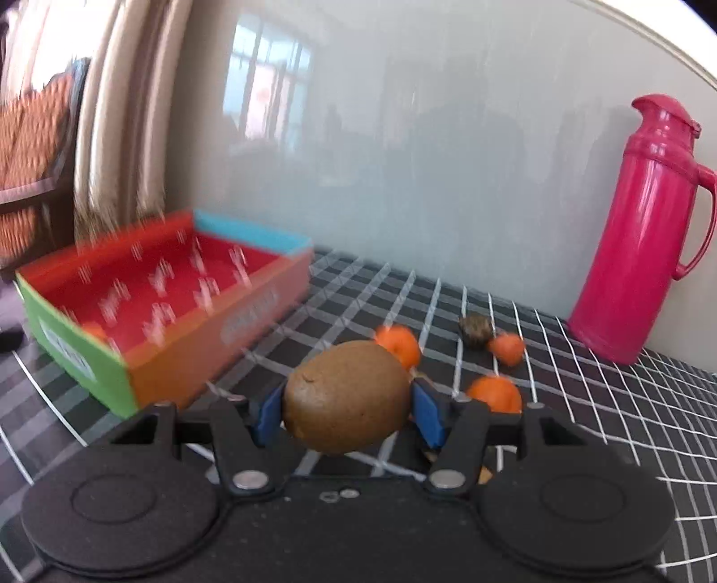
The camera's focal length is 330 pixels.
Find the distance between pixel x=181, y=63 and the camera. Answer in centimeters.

Depth: 49.9 centimeters.

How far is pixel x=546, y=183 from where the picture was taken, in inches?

Roughly 16.3 inches.

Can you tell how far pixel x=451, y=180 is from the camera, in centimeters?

The depth is 46.2 centimeters.

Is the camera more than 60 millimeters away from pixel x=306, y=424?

yes

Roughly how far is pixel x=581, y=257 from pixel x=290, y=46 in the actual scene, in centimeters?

I'd say 59.9 centimeters.

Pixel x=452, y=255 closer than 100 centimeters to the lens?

yes

